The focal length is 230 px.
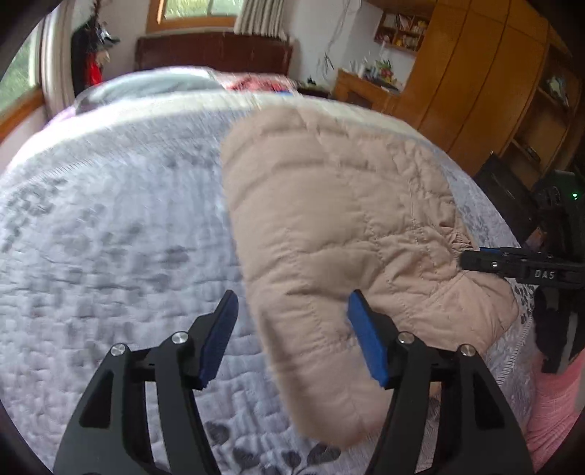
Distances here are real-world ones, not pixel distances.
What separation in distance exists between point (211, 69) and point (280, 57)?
816 mm

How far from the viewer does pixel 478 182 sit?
0.821m

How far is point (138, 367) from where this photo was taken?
5.7 cm

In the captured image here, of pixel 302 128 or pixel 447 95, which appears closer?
pixel 302 128

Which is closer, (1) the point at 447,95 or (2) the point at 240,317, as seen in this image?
(2) the point at 240,317

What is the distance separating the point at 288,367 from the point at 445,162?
2.339 ft

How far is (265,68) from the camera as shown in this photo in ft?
6.561

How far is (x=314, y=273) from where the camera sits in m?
0.122

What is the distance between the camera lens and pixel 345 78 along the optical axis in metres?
2.254

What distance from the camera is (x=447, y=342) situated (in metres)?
0.107

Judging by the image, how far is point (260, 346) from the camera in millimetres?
154

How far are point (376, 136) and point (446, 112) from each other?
5.839ft

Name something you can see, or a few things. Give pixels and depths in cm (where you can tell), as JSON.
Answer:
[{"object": "lavender quilted bedspread", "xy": [109, 238], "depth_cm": 16.9}, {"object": "beige quilted jacket", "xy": [329, 234], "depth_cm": 13.4}, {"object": "wooden wardrobe", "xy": [493, 91]}, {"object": "dark headboard", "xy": [212, 50]}]

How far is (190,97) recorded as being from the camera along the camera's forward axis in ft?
1.454

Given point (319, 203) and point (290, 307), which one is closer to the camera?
point (290, 307)

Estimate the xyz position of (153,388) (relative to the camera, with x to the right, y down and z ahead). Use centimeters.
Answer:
(-9.9, 10.4, 10.8)

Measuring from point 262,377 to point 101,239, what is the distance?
7.91 inches

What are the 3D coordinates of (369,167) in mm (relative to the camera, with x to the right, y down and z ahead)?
(65, -64, 179)
